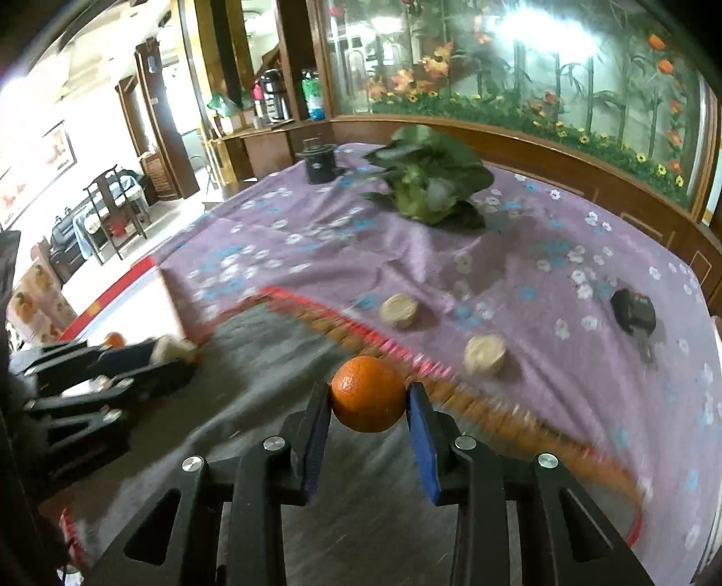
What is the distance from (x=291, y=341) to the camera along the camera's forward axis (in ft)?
0.695

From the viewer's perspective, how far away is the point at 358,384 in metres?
0.109

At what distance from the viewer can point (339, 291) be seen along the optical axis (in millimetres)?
252

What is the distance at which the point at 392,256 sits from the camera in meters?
0.278

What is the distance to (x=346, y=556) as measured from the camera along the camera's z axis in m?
0.114

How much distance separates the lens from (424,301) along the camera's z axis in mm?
220

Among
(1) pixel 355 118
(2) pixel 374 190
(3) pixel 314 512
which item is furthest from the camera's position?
(1) pixel 355 118

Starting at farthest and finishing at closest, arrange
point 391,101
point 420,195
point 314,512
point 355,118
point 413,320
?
point 355,118, point 391,101, point 420,195, point 413,320, point 314,512

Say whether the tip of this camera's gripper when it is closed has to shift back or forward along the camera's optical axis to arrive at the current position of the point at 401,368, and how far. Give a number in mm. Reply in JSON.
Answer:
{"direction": "forward", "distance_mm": 56}

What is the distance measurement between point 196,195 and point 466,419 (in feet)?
12.649

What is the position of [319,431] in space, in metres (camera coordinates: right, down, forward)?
(-0.015, 0.038, 0.090)

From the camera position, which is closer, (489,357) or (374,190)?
(489,357)

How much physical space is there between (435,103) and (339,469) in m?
1.310

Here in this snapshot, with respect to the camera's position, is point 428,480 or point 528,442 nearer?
point 428,480

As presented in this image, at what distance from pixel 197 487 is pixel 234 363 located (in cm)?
16.5

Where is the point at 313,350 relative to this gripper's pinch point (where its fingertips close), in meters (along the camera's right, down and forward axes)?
(-0.039, -0.014, 0.074)

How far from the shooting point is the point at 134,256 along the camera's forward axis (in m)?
2.040

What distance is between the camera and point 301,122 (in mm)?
1202

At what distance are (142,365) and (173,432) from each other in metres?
0.070

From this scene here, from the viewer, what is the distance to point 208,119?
1398 mm

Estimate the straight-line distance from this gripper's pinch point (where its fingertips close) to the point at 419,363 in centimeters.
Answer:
6.8

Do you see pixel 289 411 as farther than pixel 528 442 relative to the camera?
Yes

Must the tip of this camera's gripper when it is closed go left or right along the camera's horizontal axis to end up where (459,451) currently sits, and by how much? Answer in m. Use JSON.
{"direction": "right", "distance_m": 0.027}

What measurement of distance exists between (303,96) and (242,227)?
1345mm

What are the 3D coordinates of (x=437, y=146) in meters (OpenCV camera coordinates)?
(0.078, -0.183, 0.244)

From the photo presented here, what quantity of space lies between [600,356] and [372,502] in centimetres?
21.6

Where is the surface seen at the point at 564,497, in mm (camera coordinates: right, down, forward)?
(53, 47, 48)
